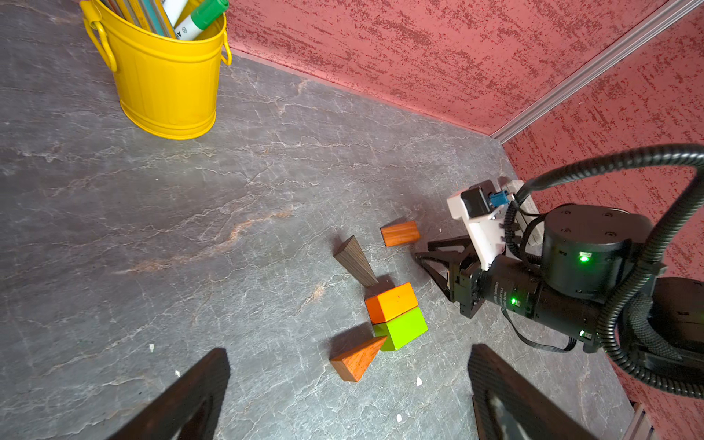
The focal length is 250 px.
<question>If I'm looking through this camera, how far away is pixel (226, 212)? Answer in mm.</question>
<answer>277</answer>
<question>Which is nearer in depth, pixel (574, 100) or pixel (441, 49)?</question>
<answer>pixel (441, 49)</answer>
<question>how far away is pixel (375, 263) from the camera in this shot
Answer in mm.</question>
<answer>354</answer>
<question>Please compare pixel (152, 266) and pixel (527, 330) and say which is nearer to the camera.</question>
<answer>pixel (152, 266)</answer>
<question>Roughly how far is pixel (441, 49) from pixel (527, 330) in the actual scene? Answer in mm.</question>
<answer>537</answer>
<question>what is distance of pixel (567, 24) to the camera
Answer in mm.</question>
<answer>511</answer>
